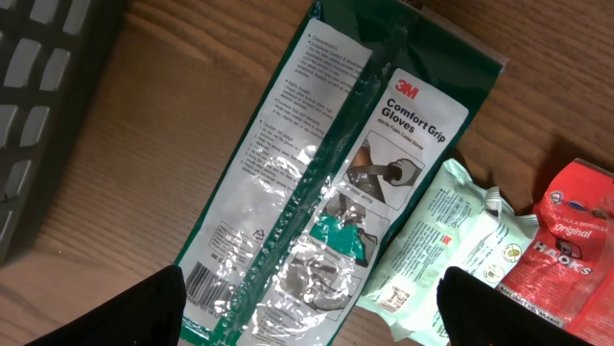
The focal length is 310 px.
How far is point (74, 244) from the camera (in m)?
0.252
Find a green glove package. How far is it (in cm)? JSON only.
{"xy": [380, 86], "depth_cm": 21.1}
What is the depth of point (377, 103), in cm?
21.1
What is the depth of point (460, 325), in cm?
8.3
